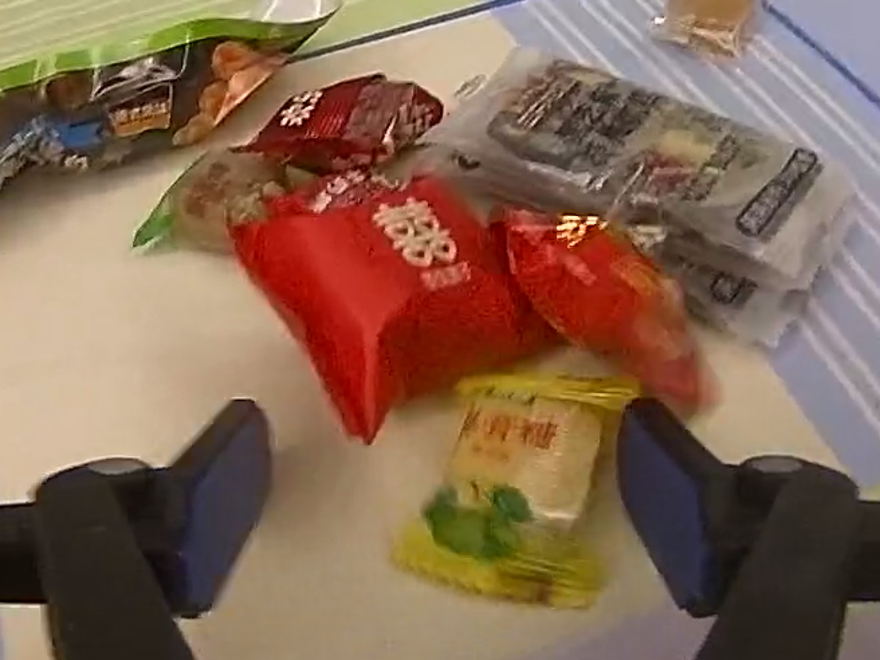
Tapping the green packet at (97, 122) on its right side as the camera sees it: will that move the green packet at (97, 122) away from the large red packet at (392, 297)?
yes

Turn this picture upside down. Is the green packet at (97, 122) then on the left or right of the yellow-green candy at (519, 491)?
right

With pixel x growing to the right, is the x of the lone brown candy at (714, 8) minus the x of the yellow-green candy at (519, 491) positive or negative?
positive

To grab the small red candy at (600, 297), should the gripper move toward the right or left side of the image?
right

Which side edge of the image does the large red packet at (392, 297) manage to be nearer to than the small red candy at (600, 297), right or left?
left

